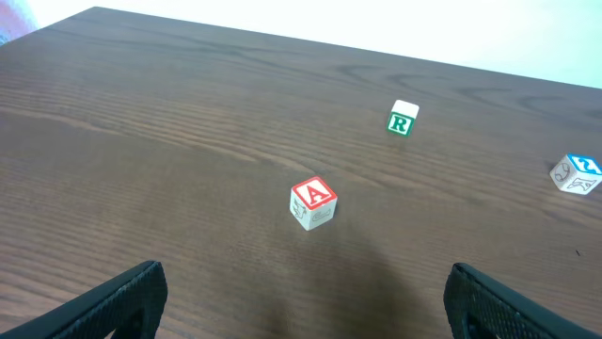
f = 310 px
approach-axis distance from fingertips to the block at [312, 204] = 5.7 inches.
